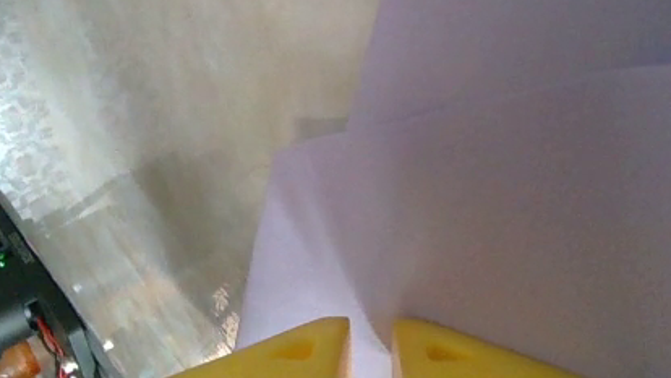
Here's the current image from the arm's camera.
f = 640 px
offset from gripper axis to the lilac paper at <634, 119> ... right 1 in, up 2 in
the lilac paper at <634, 119> distance to camera ... 2 in
